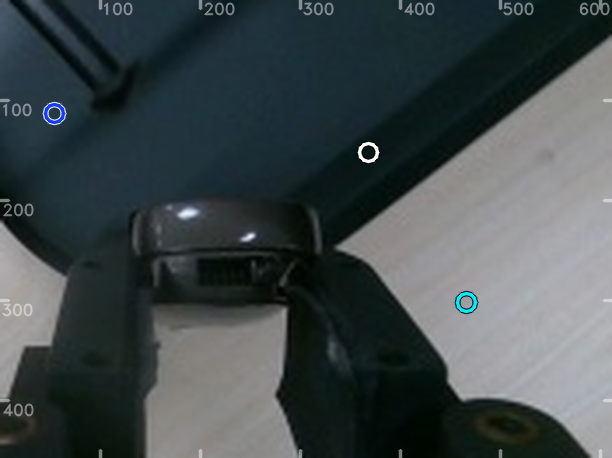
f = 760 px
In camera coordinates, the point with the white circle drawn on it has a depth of 28.9cm.
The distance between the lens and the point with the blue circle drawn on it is 25.9cm.
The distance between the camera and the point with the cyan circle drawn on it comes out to 30.8cm.
